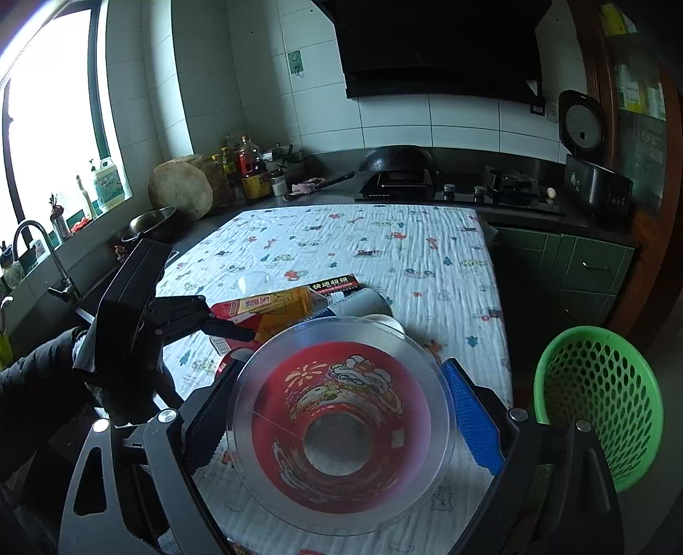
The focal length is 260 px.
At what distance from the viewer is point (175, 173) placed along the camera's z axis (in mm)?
847

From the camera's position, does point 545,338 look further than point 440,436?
Yes

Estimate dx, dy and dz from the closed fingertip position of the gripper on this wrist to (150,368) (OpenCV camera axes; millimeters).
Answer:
(-149, 24, 30)

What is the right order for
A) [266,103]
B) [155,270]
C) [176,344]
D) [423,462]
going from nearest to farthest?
[423,462], [155,270], [176,344], [266,103]

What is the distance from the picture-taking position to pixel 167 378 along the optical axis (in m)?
0.166

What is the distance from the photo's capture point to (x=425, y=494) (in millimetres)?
75

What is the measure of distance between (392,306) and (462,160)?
1005mm

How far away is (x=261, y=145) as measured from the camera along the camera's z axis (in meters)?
1.255

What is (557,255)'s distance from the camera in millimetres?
631

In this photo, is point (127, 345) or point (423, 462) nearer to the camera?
point (423, 462)

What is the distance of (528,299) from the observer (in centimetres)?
76.4

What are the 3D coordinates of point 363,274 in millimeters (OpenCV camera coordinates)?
(38, -28, 448)

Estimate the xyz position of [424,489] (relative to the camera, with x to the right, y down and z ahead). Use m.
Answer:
(0.033, 0.077, 0.076)

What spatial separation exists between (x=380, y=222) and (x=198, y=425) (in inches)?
23.79

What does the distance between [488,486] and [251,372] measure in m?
0.224

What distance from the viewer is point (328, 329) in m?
0.112

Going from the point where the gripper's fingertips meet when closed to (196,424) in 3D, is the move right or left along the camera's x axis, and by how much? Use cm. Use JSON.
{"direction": "left", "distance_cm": 4.8}

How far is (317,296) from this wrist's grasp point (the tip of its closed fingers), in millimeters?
207

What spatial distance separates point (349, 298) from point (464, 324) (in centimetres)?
16.2

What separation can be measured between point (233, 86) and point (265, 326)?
56.47 inches

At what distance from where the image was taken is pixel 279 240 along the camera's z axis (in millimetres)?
617

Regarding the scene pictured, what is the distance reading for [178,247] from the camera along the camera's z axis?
761 mm

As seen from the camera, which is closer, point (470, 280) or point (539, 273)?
point (470, 280)

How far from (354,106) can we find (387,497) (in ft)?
4.349

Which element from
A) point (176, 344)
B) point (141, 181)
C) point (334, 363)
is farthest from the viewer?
point (141, 181)

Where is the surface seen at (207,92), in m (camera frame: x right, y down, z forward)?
(-0.640, -0.956, 0.873)

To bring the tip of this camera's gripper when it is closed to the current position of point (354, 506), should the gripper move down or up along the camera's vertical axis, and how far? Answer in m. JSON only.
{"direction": "down", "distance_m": 0.050}
